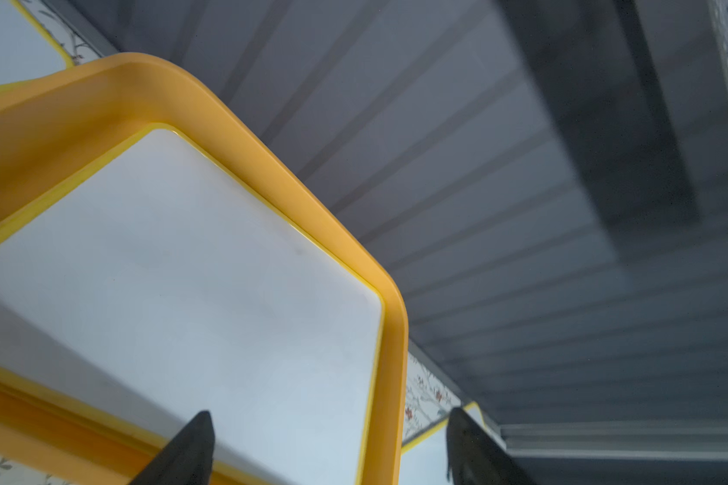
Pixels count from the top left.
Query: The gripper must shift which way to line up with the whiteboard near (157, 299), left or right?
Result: left
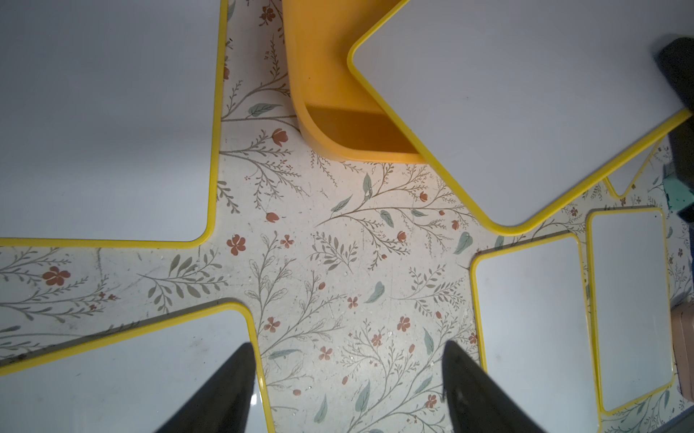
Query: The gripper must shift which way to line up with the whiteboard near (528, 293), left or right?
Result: right
